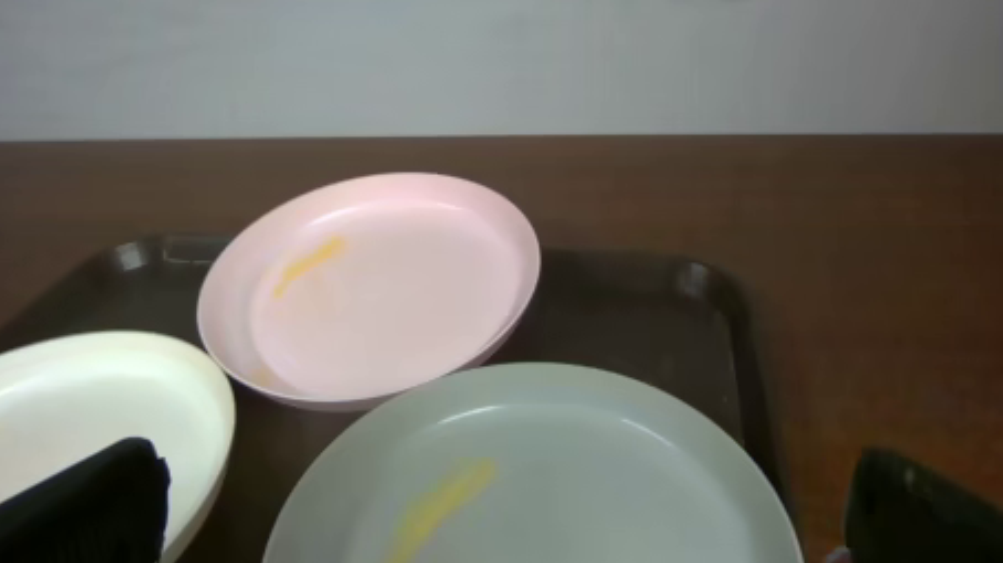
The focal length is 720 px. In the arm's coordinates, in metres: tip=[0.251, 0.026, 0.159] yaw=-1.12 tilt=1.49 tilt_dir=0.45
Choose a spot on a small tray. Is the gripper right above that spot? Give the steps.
Small tray: at (637, 316)
Spot straight below the gripper: below the image
Error right in the image ≈ 0.062 m
Error up in the image ≈ 0.252 m
Image right, in the arm's axes = (cos(yaw), sin(yaw)) = (cos(-1.12), sin(-1.12)) = (0.436, -0.900)
Image up, in the arm's axes = (-sin(yaw), cos(yaw)) = (0.900, 0.436)
Move = error right * image right + error up * image up = 0.062 * (0.436, -0.900) + 0.252 * (0.900, 0.436) = (0.254, 0.054) m
Target = tip + move = (0.251, 0.026) + (0.254, 0.054) = (0.505, 0.080) m
Distance to move = sqrt(0.254^2 + 0.054^2) = 0.260 m
Lined up (within 0.02 m)? 0.260 >= 0.02, so no
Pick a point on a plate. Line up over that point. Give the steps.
Plate: at (535, 491)
Spot straight below the gripper: below the image
Error right in the image ≈ 0.002 m
Error up in the image ≈ 0.138 m
Image right, in the arm's axes = (cos(yaw), sin(yaw)) = (cos(-1.12), sin(-1.12)) = (0.436, -0.900)
Image up, in the arm's axes = (-sin(yaw), cos(yaw)) = (0.900, 0.436)
Move = error right * image right + error up * image up = 0.002 * (0.436, -0.900) + 0.138 * (0.900, 0.436) = (0.125, 0.058) m
Target = tip + move = (0.251, 0.026) + (0.125, 0.058) = (0.376, 0.084) m
Distance to move = sqrt(0.125^2 + 0.058^2) = 0.138 m
Lined up before the move (within 0.02 m)? 0.138 >= 0.02, so no
